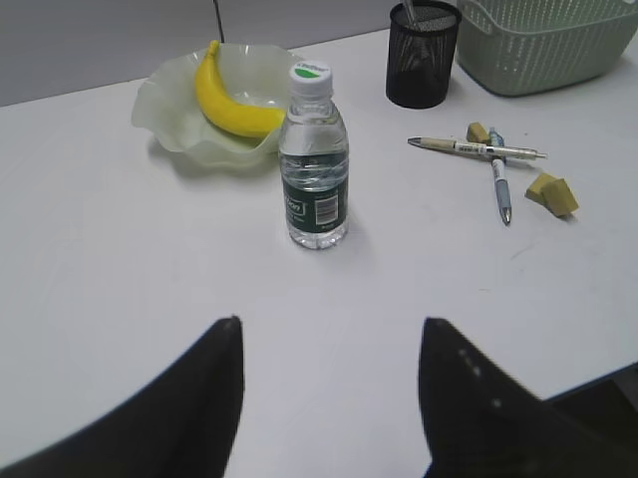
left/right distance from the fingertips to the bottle 0.3 in left, roughly.
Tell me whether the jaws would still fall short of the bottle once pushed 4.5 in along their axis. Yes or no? yes
